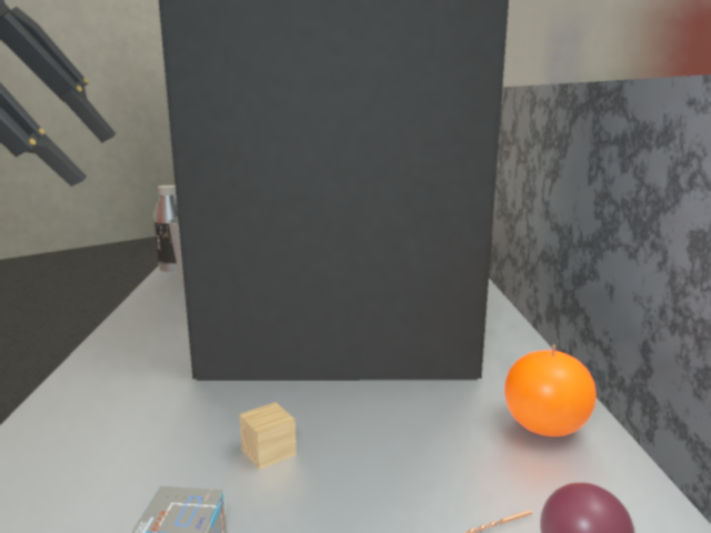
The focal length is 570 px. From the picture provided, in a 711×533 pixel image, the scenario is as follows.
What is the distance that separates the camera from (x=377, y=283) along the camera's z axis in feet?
1.904

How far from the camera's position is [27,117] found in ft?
1.364

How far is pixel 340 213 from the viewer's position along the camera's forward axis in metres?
0.559

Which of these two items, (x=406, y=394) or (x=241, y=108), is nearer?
(x=241, y=108)

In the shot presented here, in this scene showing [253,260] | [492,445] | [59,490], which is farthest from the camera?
[253,260]

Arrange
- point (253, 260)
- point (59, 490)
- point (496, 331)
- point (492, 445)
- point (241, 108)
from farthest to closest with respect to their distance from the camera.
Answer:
point (496, 331)
point (253, 260)
point (241, 108)
point (492, 445)
point (59, 490)

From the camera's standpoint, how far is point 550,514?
35.7 centimetres

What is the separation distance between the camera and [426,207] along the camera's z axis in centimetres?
55.8

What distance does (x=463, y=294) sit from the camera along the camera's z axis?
23.01 inches

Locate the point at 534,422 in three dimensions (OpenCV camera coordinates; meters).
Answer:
(0.155, 0.135, 0.489)

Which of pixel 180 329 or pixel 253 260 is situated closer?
pixel 253 260

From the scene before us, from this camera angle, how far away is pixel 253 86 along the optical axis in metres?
0.524

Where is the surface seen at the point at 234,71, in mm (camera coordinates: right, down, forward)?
(-111, -179, 521)

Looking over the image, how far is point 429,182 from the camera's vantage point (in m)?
0.551

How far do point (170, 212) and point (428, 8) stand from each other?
61.0cm

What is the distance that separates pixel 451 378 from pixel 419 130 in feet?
0.867

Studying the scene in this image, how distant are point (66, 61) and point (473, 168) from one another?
37.1 cm

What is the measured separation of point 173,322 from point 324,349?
0.272 meters

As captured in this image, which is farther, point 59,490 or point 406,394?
point 406,394

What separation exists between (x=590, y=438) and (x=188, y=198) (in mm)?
437

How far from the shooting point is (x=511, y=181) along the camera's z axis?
121.3 cm

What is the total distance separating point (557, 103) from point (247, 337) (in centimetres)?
68.8

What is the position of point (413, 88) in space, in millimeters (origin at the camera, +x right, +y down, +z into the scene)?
(54, -166, 526)
